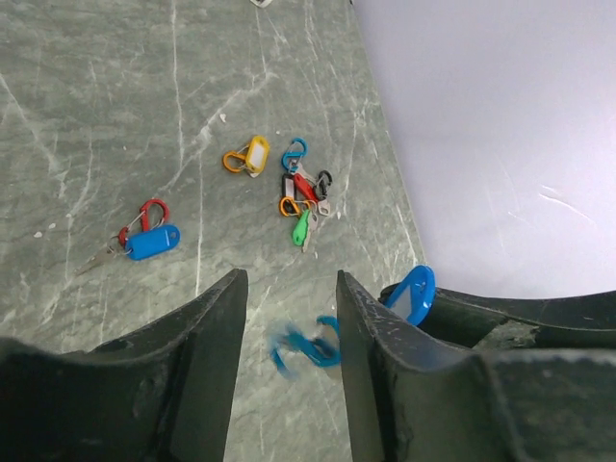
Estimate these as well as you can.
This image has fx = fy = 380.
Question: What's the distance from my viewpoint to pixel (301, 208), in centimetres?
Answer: ~45 centimetres.

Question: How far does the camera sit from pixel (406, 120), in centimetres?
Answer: ~68 centimetres.

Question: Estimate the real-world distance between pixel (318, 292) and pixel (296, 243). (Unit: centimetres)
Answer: ~6 centimetres.

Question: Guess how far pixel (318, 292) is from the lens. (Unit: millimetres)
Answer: ~446 millimetres.

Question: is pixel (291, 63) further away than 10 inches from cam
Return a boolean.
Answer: True

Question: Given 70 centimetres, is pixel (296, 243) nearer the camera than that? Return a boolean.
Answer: True

